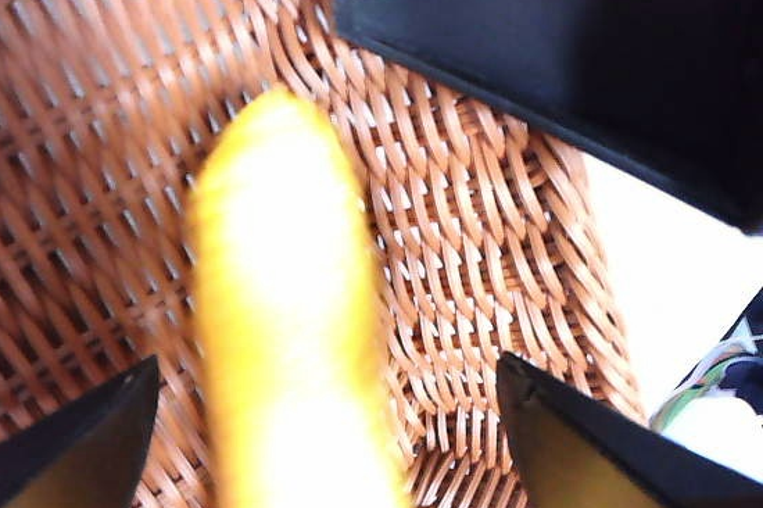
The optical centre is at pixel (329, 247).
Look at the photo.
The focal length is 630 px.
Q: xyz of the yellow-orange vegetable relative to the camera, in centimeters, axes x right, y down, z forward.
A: (-0.3, 5.0, 12.4)
